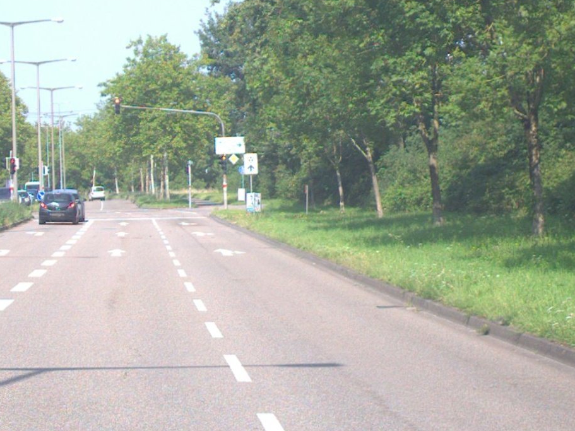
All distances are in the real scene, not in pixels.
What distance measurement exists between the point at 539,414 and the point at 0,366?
6.24 m

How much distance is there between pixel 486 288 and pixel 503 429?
14.7 m

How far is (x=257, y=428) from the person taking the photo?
14562mm

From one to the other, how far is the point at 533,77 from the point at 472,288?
577 inches

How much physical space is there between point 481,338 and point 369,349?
2.53m

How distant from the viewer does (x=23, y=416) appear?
15367 mm

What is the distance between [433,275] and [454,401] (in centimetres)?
1652

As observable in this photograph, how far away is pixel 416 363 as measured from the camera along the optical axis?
20838mm

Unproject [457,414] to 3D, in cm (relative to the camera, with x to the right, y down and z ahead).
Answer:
(123, 143, 1568)

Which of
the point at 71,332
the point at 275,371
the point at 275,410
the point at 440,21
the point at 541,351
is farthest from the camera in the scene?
the point at 440,21

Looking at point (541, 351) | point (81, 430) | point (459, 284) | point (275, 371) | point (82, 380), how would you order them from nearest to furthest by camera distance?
point (81, 430) < point (82, 380) < point (275, 371) < point (541, 351) < point (459, 284)

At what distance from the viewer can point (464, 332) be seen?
25711 mm

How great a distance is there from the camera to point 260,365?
20.3 metres

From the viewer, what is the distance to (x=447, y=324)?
27.0 meters

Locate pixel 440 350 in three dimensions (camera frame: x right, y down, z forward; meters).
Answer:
(1.57, 1.37, 22.22)

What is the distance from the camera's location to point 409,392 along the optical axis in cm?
1740

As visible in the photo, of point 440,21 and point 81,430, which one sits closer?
point 81,430

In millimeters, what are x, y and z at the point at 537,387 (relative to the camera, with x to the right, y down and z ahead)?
(2072, 1424, 18065)

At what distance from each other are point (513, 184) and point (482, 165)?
7.05 metres

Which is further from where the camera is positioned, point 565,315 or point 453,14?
point 453,14

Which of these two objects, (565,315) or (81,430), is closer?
(81,430)

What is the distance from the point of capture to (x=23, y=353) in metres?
21.7

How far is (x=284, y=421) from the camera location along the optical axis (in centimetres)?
1503
